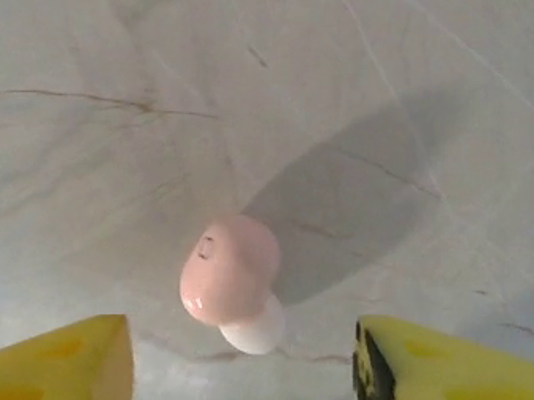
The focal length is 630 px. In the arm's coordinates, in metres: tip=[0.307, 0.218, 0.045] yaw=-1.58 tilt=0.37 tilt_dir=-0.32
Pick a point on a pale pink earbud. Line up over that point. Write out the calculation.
Pale pink earbud: pixel (245, 245)
Spot straight below the gripper: (222, 271)
Error right in the image ≈ 0.004 m
Error up in the image ≈ 0.007 m
Image right, in the arm's axes = (cos(yaw), sin(yaw)) = (cos(-1.58), sin(-1.58)) = (-0.009, -1.000)
Image up, in the arm's axes = (-sin(yaw), cos(yaw)) = (1.000, -0.009)
Move = error right × image right + error up × image up = 0.004 × (-0.009, -1.000) + 0.007 × (1.000, -0.009) = (0.007, -0.004) m
Goal = tip + move = (0.307, 0.218) + (0.007, -0.004) = (0.314, 0.214) m
Distance to move = √(0.007² + (-0.004)²) = 0.008 m
Lined up before the move (within 0.02 m)? 0.008 < 0.02, so yes
